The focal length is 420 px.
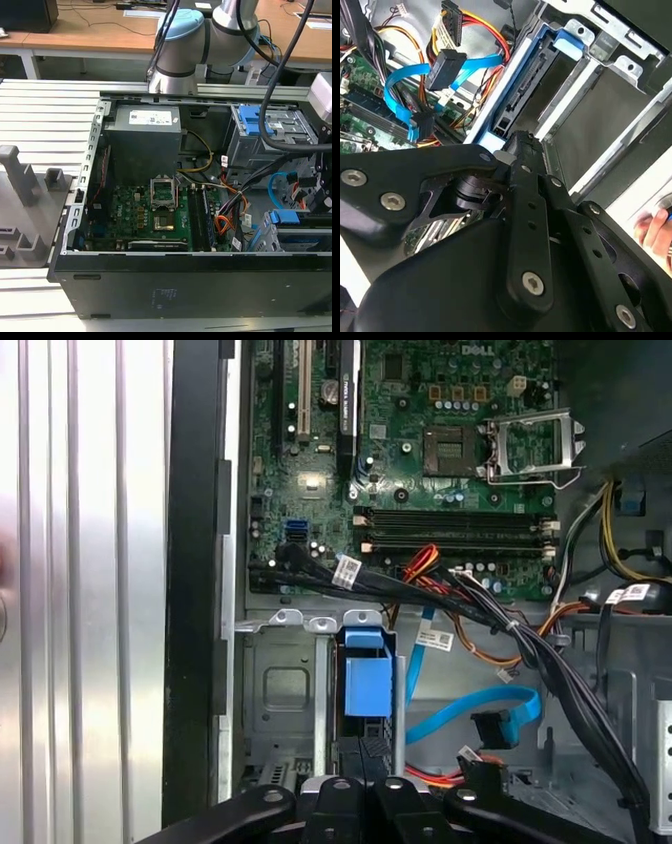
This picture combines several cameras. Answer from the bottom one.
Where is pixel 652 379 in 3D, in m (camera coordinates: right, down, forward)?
(0.191, -0.130, 0.247)

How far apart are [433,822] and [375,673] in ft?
0.314

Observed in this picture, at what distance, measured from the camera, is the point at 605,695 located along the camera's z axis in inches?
10.61

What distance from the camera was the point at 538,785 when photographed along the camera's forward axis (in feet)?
1.083

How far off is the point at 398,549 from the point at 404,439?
93 millimetres

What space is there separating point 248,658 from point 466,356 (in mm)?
301

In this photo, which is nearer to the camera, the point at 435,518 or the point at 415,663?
the point at 415,663

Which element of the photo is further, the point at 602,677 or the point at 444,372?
the point at 444,372

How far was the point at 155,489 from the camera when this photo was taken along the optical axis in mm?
343

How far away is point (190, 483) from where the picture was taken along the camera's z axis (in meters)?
0.170

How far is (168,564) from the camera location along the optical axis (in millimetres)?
169

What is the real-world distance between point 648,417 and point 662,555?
0.472 feet

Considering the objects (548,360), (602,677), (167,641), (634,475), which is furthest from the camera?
(548,360)

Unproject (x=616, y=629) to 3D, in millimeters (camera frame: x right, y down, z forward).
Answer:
(177, 20, 257)

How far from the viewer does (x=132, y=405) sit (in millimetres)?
343

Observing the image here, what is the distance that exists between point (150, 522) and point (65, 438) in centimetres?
9.9

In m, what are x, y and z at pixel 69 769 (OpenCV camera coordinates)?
(-0.216, 0.142, 0.338)

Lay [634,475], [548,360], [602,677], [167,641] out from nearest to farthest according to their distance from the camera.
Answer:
[167,641] < [602,677] < [634,475] < [548,360]

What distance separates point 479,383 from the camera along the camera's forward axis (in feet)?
1.095

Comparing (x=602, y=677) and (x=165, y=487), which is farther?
(x=165, y=487)

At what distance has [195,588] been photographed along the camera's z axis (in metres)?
0.169

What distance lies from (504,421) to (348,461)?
0.145 m

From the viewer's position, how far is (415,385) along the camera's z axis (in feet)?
1.084
